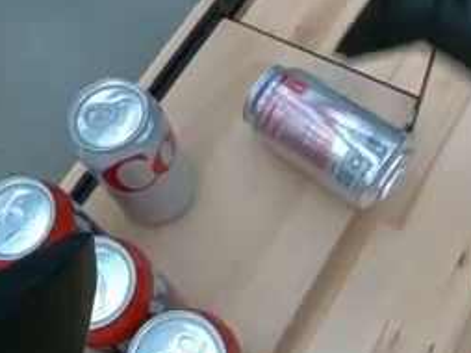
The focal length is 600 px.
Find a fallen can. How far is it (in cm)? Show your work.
Pixel: (327, 136)
Endpoints: (302, 168), (348, 98)
Apparent size = sqrt((348 - 302)**2 + (168 - 98)**2) = 84 px
Real size ~ 6.2 cm
Distance = focal length * real size / apparent size = 600 * 6.2 / 84 = 44.3 cm
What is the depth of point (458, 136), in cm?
53.2
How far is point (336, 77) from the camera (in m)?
0.53
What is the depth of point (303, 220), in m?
0.47
